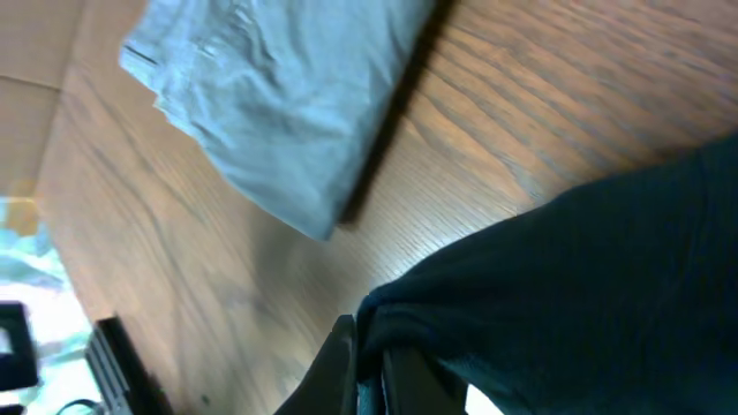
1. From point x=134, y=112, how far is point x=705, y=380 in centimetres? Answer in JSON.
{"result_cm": 55.3}
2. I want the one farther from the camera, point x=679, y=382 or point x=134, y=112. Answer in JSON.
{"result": "point x=134, y=112"}
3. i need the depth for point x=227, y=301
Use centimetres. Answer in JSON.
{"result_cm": 34.6}
